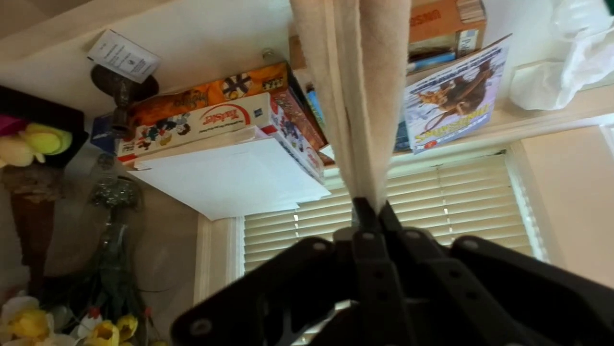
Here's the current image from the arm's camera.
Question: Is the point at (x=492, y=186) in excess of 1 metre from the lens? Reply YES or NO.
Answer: NO

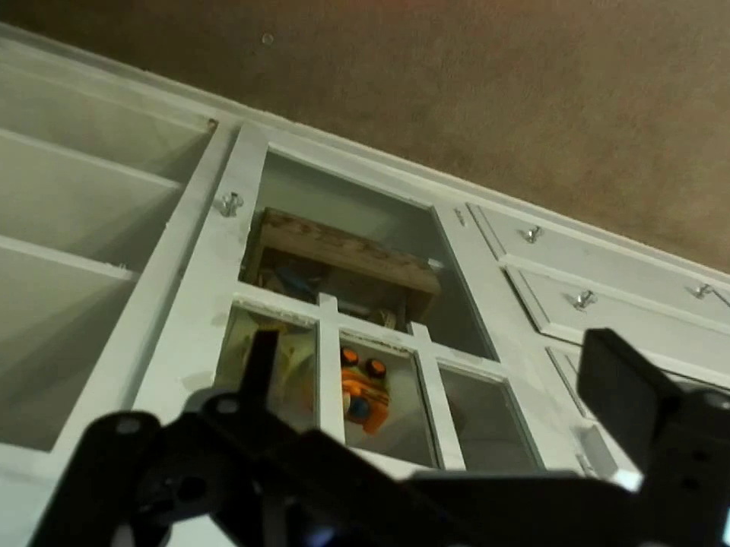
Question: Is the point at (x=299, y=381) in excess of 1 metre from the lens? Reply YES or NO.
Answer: NO

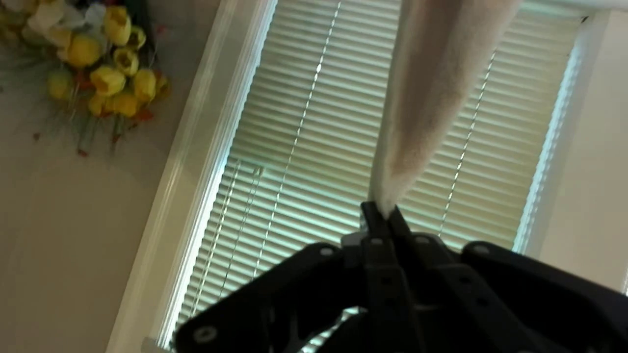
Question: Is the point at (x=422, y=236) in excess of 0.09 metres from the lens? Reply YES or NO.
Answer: YES

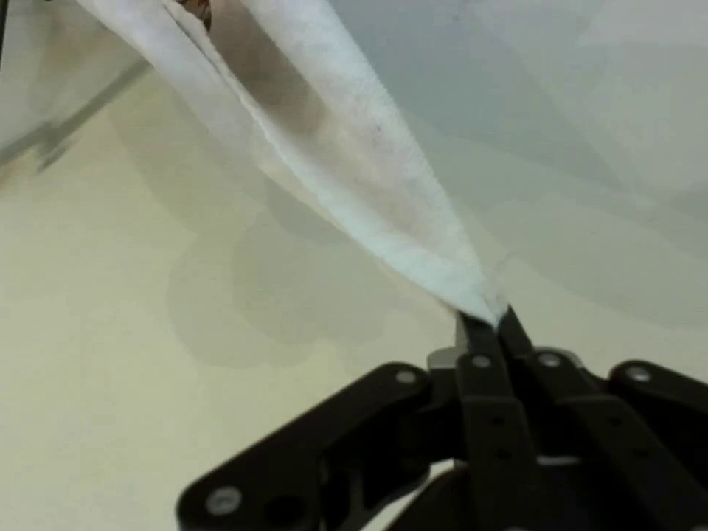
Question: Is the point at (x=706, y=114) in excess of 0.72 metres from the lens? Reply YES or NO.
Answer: NO

